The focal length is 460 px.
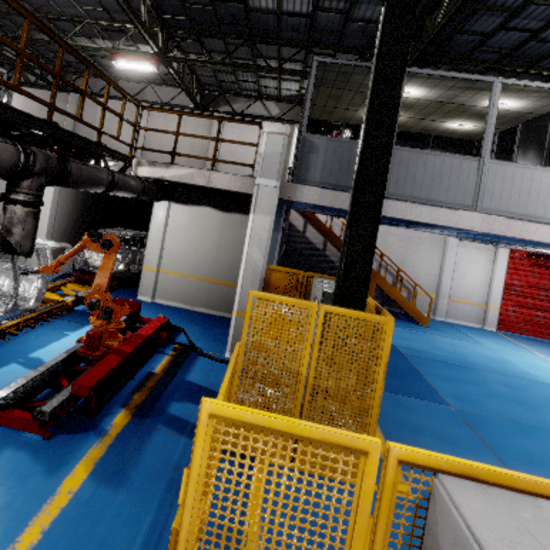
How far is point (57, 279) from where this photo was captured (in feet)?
48.5

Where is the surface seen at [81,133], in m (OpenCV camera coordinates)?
(-10.14, -7.41, 21.88)

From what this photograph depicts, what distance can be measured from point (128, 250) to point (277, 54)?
28.9ft

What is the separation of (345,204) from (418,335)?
29.8ft

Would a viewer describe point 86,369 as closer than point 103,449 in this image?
No

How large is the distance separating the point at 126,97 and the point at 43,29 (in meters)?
3.62

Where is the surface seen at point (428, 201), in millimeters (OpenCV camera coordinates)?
(3326, -1718, 10633)

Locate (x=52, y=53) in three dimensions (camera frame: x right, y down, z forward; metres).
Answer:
(-10.40, -10.30, 18.74)

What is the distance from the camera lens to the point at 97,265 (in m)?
15.2

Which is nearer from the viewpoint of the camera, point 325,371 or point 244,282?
point 325,371

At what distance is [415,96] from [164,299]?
944cm

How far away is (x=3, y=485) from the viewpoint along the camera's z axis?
492 cm

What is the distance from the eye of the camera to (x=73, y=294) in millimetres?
12966

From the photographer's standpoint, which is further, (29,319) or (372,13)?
(372,13)

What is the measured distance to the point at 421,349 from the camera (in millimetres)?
15862

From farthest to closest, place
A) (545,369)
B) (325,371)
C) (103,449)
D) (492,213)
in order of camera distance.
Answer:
(545,369)
(492,213)
(325,371)
(103,449)

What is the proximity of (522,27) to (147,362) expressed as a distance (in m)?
12.3

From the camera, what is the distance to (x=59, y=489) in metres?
5.10

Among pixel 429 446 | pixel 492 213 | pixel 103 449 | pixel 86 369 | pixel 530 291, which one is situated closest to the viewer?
pixel 103 449

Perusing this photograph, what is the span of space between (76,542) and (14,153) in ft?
13.5

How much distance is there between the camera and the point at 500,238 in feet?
46.5

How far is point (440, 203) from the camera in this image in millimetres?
10639

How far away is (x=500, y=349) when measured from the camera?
1866 cm
